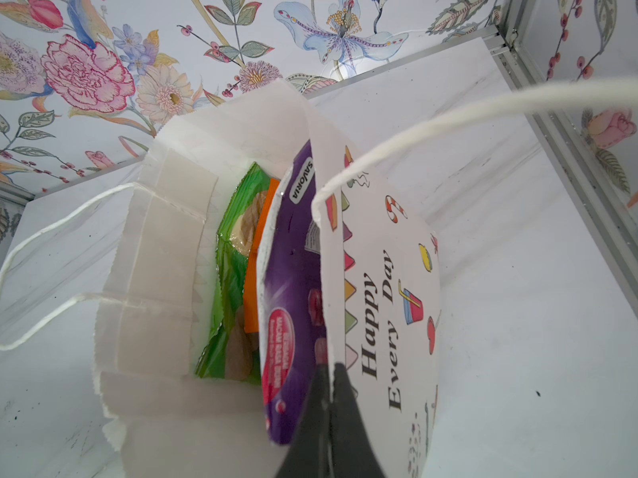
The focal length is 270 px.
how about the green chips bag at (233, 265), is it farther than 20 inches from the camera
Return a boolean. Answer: False
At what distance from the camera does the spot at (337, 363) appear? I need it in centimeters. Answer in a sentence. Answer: The spot at (337, 363) has a depth from the camera of 9.0 centimeters.
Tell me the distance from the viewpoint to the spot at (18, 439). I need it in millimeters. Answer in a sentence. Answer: The range from the camera to the spot at (18, 439) is 468 millimeters.
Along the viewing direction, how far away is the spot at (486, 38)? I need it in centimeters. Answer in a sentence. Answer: From the viewpoint of this photo, the spot at (486, 38) is 45.9 centimeters away.
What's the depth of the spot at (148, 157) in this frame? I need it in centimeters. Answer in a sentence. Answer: Along the camera's viewing axis, the spot at (148, 157) is 19.4 centimeters out.
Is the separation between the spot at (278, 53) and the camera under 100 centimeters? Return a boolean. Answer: True
